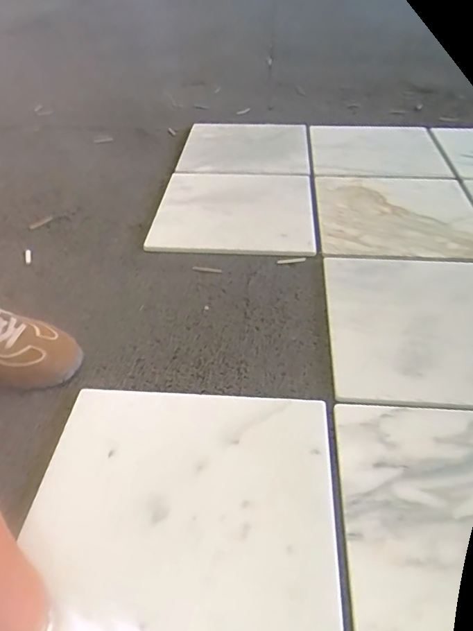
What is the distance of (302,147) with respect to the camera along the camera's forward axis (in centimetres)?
112.5

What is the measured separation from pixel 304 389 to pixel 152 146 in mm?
782

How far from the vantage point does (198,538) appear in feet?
1.53

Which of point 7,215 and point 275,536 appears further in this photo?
point 7,215

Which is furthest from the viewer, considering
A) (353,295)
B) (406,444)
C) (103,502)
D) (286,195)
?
(286,195)

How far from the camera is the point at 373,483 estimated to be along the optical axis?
50.3cm

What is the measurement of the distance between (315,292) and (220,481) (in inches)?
14.08

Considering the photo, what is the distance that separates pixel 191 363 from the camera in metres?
0.65

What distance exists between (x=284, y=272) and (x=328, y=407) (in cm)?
27.8

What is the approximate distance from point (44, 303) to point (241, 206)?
0.40 m

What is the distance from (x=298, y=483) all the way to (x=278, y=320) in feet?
0.87

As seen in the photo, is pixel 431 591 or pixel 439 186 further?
pixel 439 186

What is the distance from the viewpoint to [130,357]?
657 millimetres

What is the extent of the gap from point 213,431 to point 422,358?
0.961 ft

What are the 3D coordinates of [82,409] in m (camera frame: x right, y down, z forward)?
(-0.182, 0.111, 0.572)

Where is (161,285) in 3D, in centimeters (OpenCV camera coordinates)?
(-12.0, -4.9, 77.7)

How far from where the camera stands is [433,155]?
1145 millimetres

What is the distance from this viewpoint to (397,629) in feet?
1.31

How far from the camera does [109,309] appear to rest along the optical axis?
28.76 inches

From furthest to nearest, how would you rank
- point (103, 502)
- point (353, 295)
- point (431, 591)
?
1. point (353, 295)
2. point (103, 502)
3. point (431, 591)

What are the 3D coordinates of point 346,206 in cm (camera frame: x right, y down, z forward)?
(21.6, -21.4, 94.7)

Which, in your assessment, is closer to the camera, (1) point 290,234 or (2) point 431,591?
(2) point 431,591

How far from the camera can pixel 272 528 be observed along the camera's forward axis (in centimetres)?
46.8
